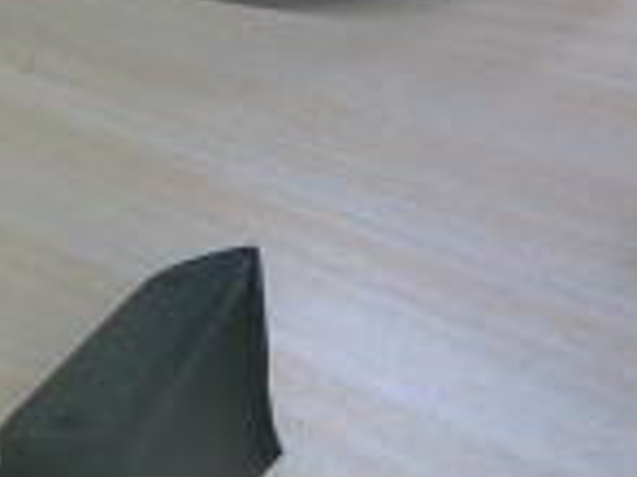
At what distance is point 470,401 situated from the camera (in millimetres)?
166

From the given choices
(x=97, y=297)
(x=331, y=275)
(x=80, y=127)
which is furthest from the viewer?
(x=80, y=127)

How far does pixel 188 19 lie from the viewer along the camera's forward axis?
263mm

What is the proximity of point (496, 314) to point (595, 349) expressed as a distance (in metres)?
0.021

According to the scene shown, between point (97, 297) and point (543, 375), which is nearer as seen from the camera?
point (543, 375)

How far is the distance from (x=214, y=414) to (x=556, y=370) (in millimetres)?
91

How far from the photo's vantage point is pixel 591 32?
20.3 cm

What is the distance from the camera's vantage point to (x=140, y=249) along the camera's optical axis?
0.723ft

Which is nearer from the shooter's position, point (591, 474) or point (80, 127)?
point (591, 474)

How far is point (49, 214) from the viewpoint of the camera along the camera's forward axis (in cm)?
24.0

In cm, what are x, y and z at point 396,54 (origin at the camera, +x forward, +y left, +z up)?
(22.4, -1.9, 4.4)

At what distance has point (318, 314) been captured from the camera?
0.625ft

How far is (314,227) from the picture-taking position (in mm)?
204

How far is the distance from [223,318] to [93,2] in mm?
219

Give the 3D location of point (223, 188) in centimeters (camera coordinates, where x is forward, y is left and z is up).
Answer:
(22.2, 2.0, 1.1)

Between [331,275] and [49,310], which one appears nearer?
[331,275]

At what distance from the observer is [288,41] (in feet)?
0.795

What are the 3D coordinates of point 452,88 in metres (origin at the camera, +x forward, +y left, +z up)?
(0.210, -0.031, 0.034)

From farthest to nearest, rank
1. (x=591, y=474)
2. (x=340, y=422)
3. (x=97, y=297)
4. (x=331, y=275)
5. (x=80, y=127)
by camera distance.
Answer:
(x=80, y=127), (x=97, y=297), (x=331, y=275), (x=340, y=422), (x=591, y=474)

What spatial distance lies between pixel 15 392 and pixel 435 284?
92 mm

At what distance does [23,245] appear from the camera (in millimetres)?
237

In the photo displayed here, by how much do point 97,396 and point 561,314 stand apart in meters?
0.111

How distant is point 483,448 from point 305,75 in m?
0.109
